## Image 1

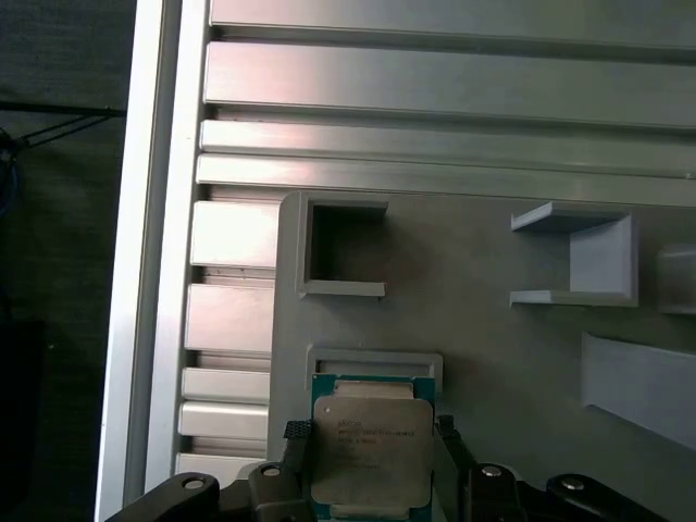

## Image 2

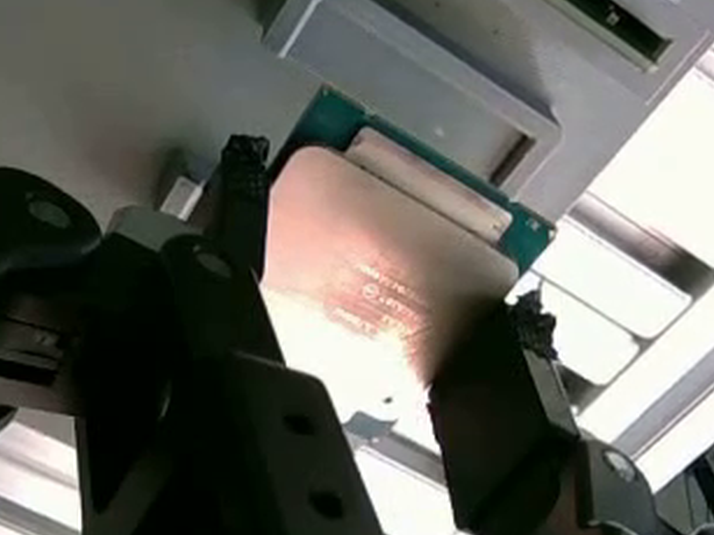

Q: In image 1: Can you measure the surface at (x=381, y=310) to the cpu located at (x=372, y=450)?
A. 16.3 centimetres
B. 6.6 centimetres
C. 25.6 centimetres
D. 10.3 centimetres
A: B.
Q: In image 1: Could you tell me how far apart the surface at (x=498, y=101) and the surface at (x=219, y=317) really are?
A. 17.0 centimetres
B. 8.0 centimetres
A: A.
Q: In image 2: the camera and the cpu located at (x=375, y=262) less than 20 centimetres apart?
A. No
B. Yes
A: B.
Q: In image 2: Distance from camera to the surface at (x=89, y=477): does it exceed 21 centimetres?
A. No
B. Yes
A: A.
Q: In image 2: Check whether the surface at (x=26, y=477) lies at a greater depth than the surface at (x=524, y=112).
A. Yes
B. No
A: A.
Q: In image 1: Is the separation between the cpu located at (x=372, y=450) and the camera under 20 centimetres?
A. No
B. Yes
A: B.
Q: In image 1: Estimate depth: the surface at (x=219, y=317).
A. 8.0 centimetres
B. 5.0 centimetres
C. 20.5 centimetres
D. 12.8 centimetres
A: C.
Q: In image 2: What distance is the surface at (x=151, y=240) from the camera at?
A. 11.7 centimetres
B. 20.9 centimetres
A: A.
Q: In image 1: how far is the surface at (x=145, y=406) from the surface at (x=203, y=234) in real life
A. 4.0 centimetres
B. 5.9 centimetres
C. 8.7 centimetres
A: C.
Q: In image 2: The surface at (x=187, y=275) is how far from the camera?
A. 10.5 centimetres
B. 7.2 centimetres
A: A.
